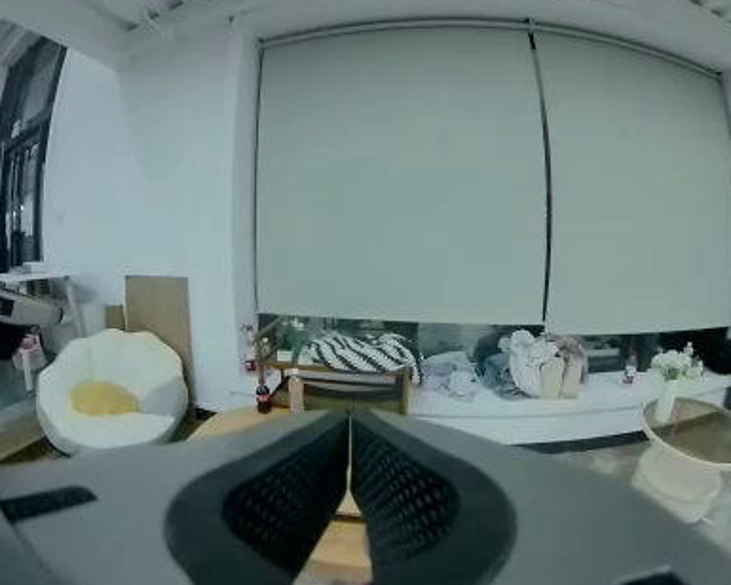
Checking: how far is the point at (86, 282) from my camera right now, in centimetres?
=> approximately 182.3 cm
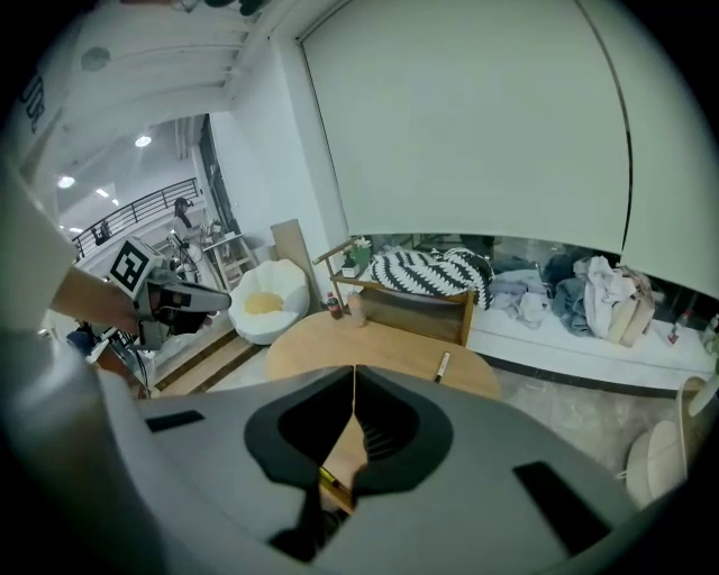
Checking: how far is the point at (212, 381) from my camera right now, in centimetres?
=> approximately 113.2 cm
